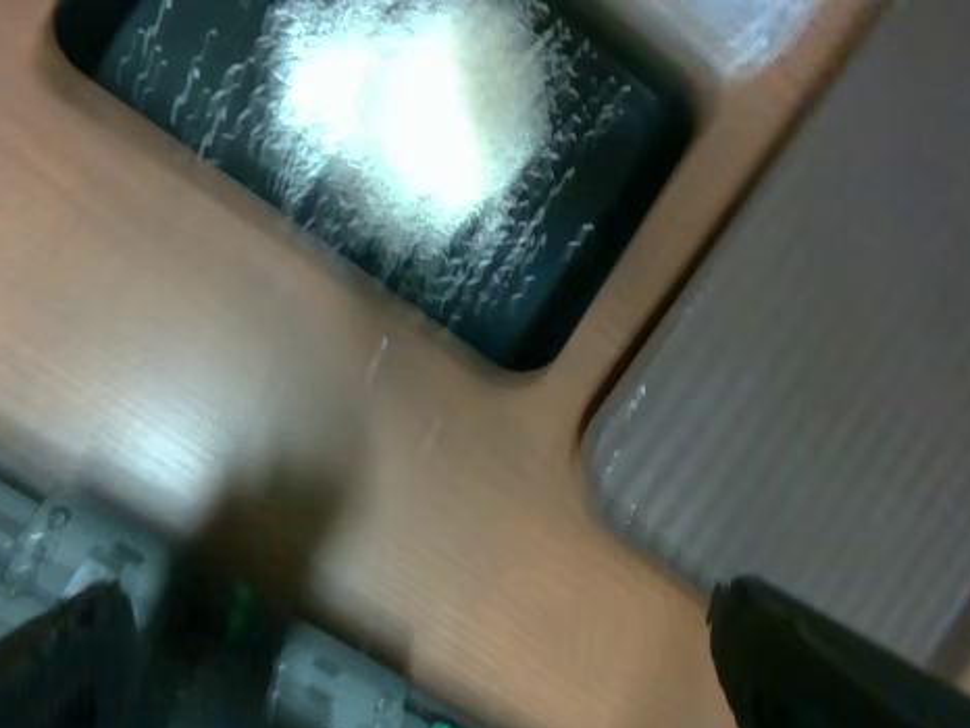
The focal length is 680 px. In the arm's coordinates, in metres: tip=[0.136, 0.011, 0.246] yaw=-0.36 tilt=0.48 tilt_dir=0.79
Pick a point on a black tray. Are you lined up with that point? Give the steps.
Black tray: pixel (508, 302)
Spot straight below the gripper: (313, 428)
Error right in the image ≈ 0.102 m
Error up in the image ≈ 0.067 m
Image right, in the arm's axes = (cos(yaw), sin(yaw)) = (cos(-0.36), sin(-0.36)) = (0.936, -0.352)
Image up, in the arm's axes = (-sin(yaw), cos(yaw)) = (0.352, 0.936)
Move = error right × image right + error up × image up = 0.102 × (0.936, -0.352) + 0.067 × (0.352, 0.936) = (0.119, 0.027) m
Goal = tip + move = (0.136, 0.011) + (0.119, 0.027) = (0.255, 0.038) m
Distance to move = √(0.119² + 0.027²) = 0.122 m
Lined up (within 0.02 m)? 0.122 ≥ 0.02, so no
